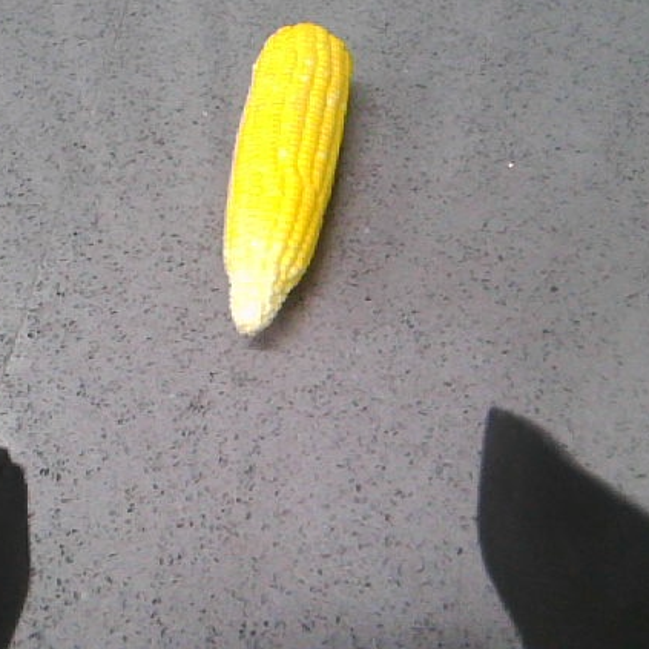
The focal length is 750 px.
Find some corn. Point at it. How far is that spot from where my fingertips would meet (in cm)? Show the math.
Where the fingertips would meet: at (263, 496), depth ≈ 11.7 cm
Corn: at (284, 161), depth ≈ 33.6 cm
Forward = object depth - fingertip depth = 33.6 - 11.7 = 21.9 cm
Right of the fingertips ≈ 1.5 cm
Down from the fingertips ≈ -8.9 cm
Distance = sqrt(forward^2 + right^2 + down^2) = sqrt(21.9^2 + 1.5^2 + (-8.9)^2) = 23.7 cm
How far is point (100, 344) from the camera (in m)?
0.331
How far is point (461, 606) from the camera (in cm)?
26.1
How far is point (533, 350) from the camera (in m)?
0.323
